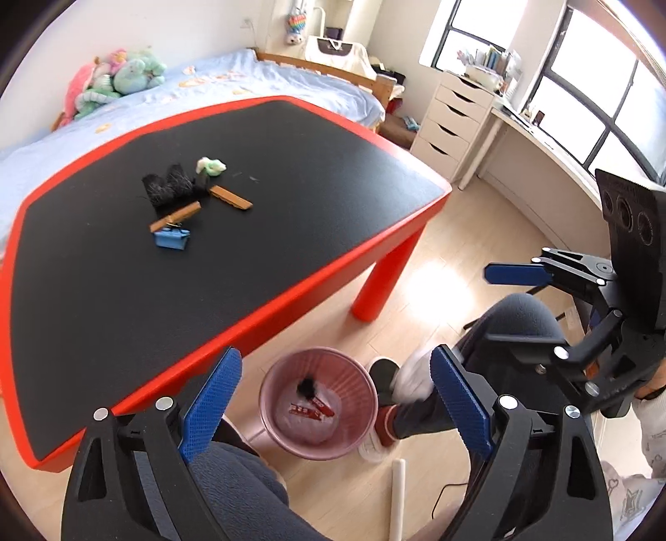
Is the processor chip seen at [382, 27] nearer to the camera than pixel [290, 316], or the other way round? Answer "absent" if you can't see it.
absent
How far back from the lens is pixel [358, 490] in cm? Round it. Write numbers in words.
Forty-seven centimetres
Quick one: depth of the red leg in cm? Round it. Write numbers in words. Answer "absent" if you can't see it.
Sixty centimetres
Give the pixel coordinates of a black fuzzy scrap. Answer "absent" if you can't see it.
[307, 387]
